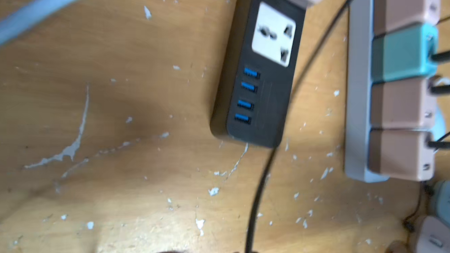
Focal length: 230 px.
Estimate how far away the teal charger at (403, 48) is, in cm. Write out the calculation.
Physical size ≈ 4.1 cm
Edge pixels: (401, 29), (407, 77)
Size in pixels = √((407 − 401)² + (77 − 29)²) = 48 px
Depth = focal length × physical size ÷ size in pixels = 230 × 4.1 ÷ 48 = 19.6 cm
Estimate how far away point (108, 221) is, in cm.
15.1
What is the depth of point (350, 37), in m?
0.244
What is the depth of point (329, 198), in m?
0.245
